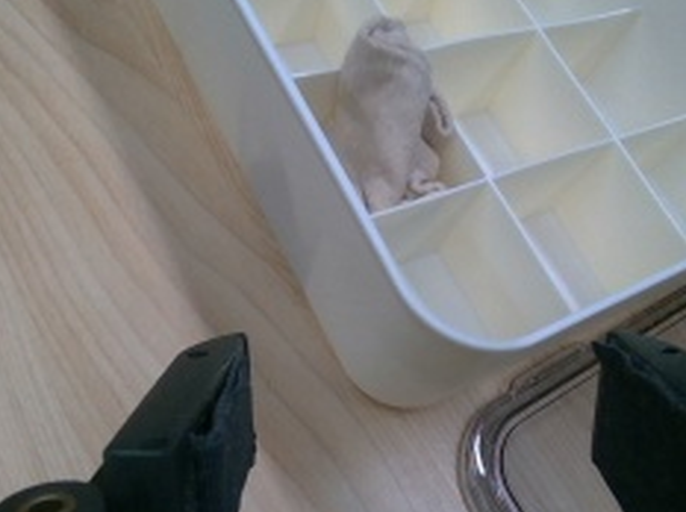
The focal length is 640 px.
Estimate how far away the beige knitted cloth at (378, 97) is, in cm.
20.6
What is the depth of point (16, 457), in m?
0.190
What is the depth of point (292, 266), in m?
0.232
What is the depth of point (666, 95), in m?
0.283
